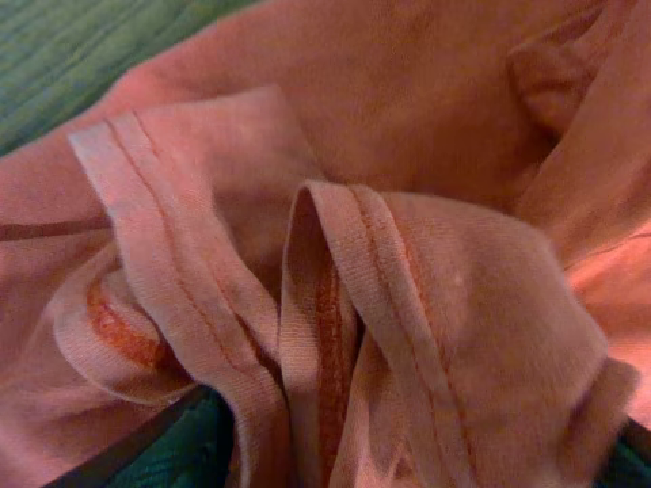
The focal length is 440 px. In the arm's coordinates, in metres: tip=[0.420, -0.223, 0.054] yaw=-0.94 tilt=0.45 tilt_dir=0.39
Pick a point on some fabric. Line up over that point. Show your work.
Fabric: pixel (45, 52)
Where the gripper would land: (373, 349)
Offset right in the image ≈ -0.102 m
Offset up in the image ≈ 0.092 m
Image right, in the arm's axes = (cos(yaw), sin(yaw)) = (cos(-0.94), sin(-0.94)) = (0.590, -0.808)
Image up, in the arm's axes = (-sin(yaw), cos(yaw)) = (0.808, 0.590)
Move = offset right × image right + offset up × image up = -0.102 × (0.590, -0.808) + 0.092 × (0.808, 0.590) = (0.014, 0.137) m
Target = tip + move = (0.420, -0.223) + (0.014, 0.137) = (0.434, -0.086) m
Distance to move = √(0.014² + 0.137²) = 0.138 m
Lined up to begin with (within 0.02 m)? 0.138 ≥ 0.02, so no
